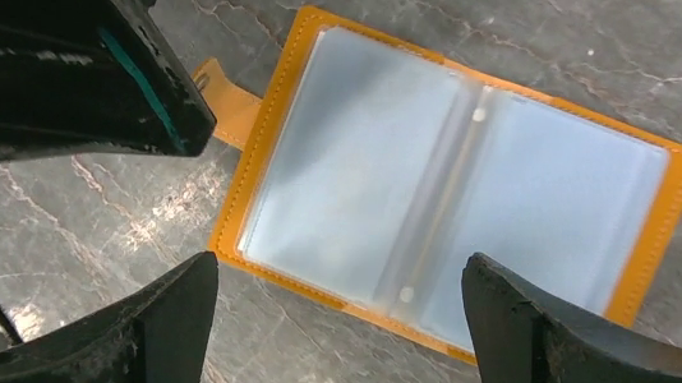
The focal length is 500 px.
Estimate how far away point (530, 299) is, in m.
0.104
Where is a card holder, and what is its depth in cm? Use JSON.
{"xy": [394, 162], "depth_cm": 19.1}
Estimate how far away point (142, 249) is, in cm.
20.2
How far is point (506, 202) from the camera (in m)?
0.187
